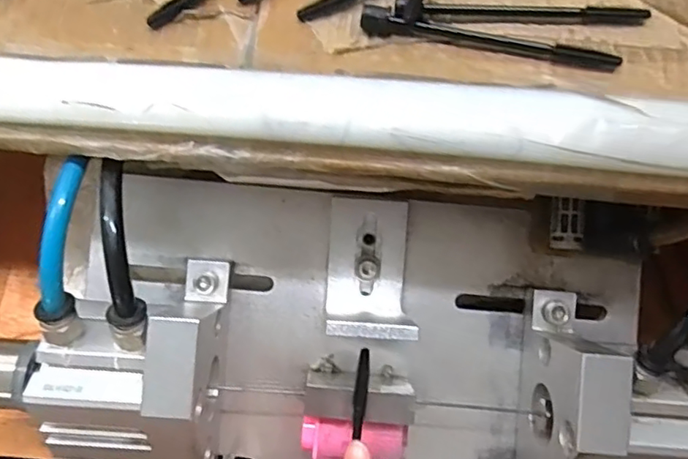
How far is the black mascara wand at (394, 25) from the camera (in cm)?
22.2
